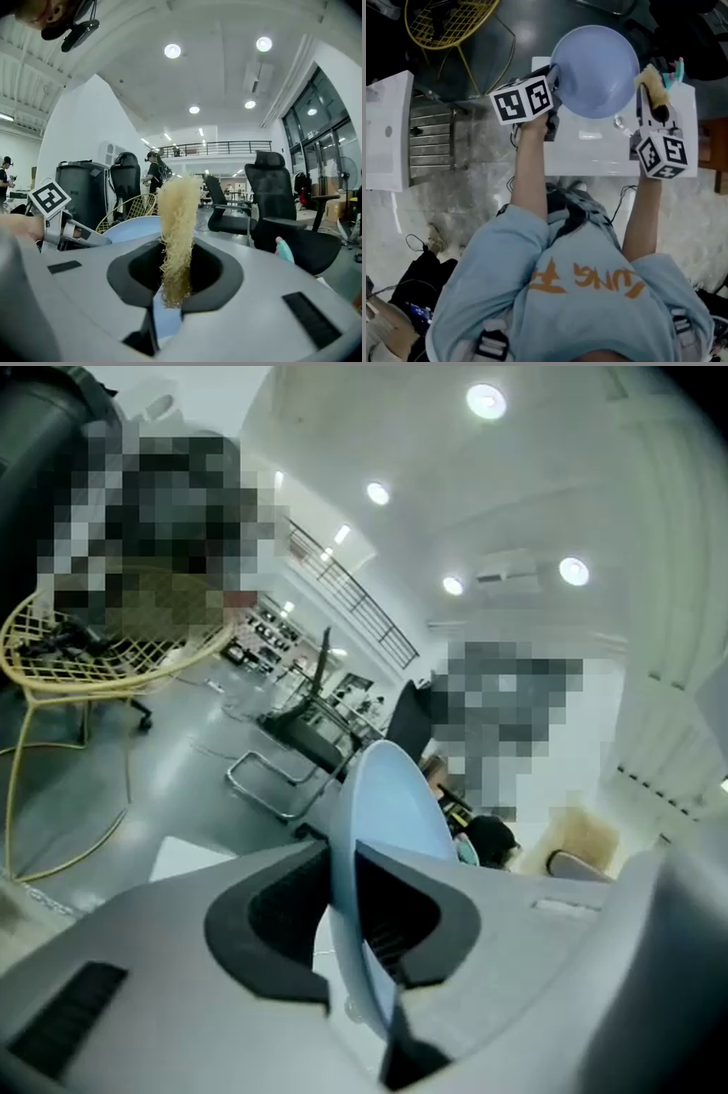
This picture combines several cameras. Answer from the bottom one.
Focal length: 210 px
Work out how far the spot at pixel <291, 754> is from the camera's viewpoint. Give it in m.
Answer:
The spot at pixel <291, 754> appears at a camera distance of 2.03 meters.
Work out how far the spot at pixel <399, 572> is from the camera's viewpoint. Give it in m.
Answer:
The spot at pixel <399, 572> appears at a camera distance of 5.03 meters.
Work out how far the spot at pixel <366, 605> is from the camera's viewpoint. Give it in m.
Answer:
The spot at pixel <366, 605> appears at a camera distance of 5.14 meters.
